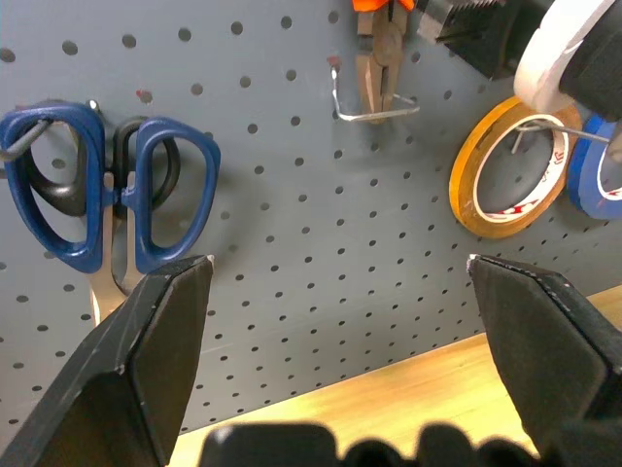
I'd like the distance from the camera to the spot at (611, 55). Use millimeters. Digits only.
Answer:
106
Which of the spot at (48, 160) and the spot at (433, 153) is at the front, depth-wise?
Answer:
spot at (48, 160)
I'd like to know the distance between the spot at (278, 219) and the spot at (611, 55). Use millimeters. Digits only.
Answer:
178
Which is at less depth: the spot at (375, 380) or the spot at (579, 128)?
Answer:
spot at (579, 128)
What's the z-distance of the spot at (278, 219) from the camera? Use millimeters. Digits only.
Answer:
244
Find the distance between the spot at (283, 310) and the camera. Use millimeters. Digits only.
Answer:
287
